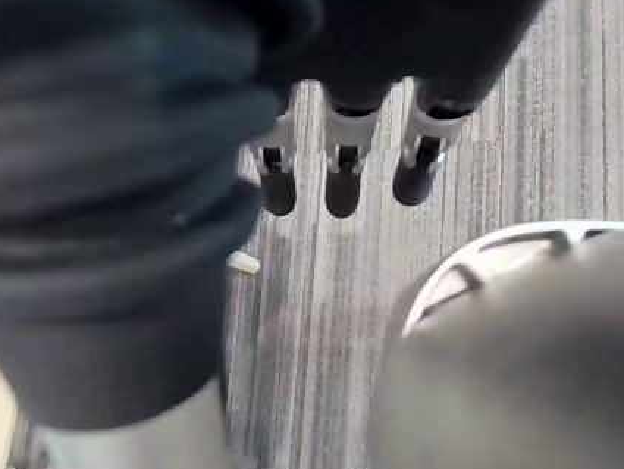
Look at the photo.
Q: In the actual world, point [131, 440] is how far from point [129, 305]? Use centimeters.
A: 2.1
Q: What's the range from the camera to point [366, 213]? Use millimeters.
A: 609
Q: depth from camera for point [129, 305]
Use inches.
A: 2.1
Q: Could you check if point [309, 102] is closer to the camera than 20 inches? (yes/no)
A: No.
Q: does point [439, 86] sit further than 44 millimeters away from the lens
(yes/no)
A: Yes.
